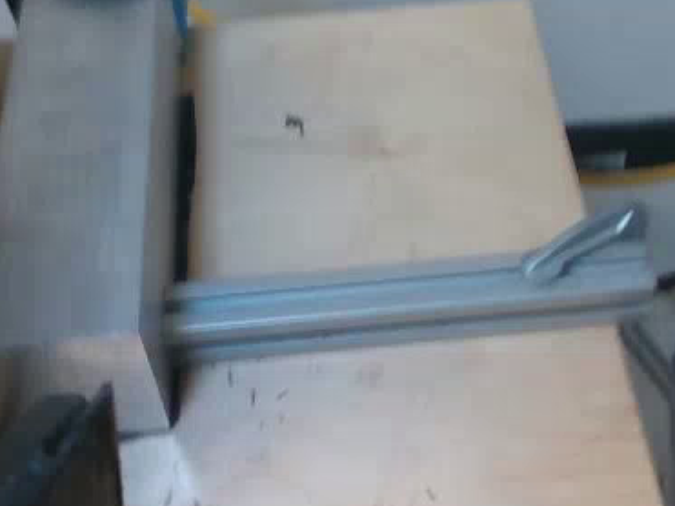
How far do you reckon the spot at pixel column 568, row 315 is from the grey metal block at column 84, row 184, in centimeters?
About 25 cm.
Tell me the distance from the camera to the spot at pixel column 670, row 241. (in centimeters)
About 162 cm.
I need to know if the grey metal block at column 84, row 184 is closer than 40 cm to the camera.
No.
distance from camera to the aluminium rail at column 402, row 293, in centimeters?
About 54 cm.
please estimate depth for the spot at pixel column 211, row 375
(in centimeters)
About 56 cm.
What's the range from the camera to the spot at pixel column 568, row 315, in centimeters?
About 56 cm.
